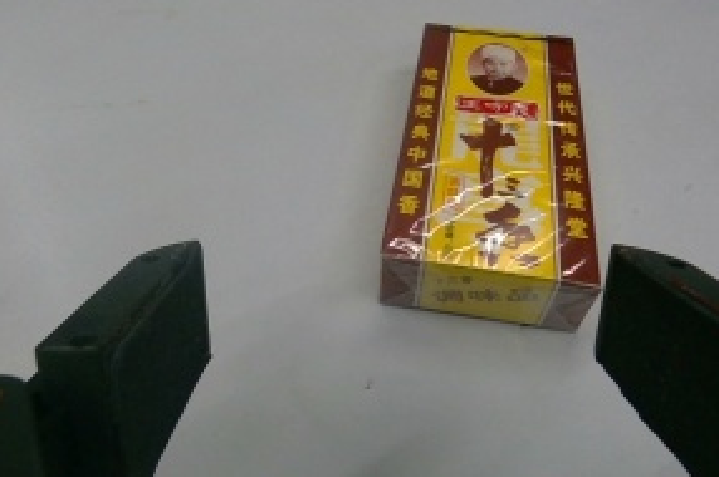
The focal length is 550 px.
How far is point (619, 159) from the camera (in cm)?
20.2
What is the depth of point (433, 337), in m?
0.158
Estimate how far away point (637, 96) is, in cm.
22.5
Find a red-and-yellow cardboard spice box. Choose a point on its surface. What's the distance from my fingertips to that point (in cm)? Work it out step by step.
Where the fingertips would meet: pixel (396, 280), depth ≈ 11.4 cm
Red-and-yellow cardboard spice box: pixel (491, 237), depth ≈ 14.9 cm
Forward = object depth - fingertip depth = 14.9 - 11.4 = 3.5 cm
Right of the fingertips ≈ 2.9 cm
Down from the fingertips ≈ -0.9 cm
Distance = √(forward² + right² + down²) = √(3.5² + 2.9² + (-0.9)²) = 4.6 cm
